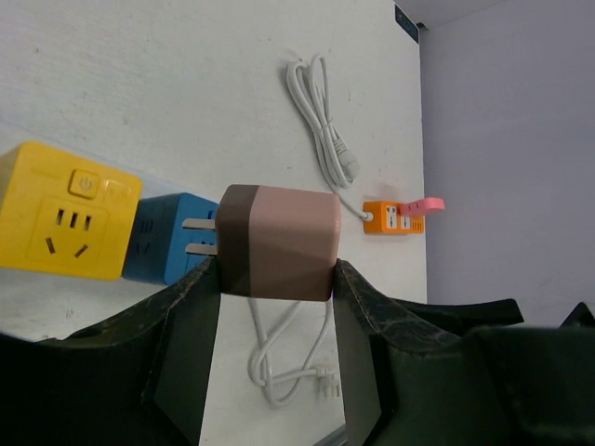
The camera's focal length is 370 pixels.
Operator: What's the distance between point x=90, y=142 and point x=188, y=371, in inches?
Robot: 9.1 in.
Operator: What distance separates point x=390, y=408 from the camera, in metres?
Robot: 0.065 m.
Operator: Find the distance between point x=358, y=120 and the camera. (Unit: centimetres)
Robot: 55.3 cm.
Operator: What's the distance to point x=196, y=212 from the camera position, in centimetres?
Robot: 23.2 cm.
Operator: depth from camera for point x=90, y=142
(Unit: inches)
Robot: 10.6 in.
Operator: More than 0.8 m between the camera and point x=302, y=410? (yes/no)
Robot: No.
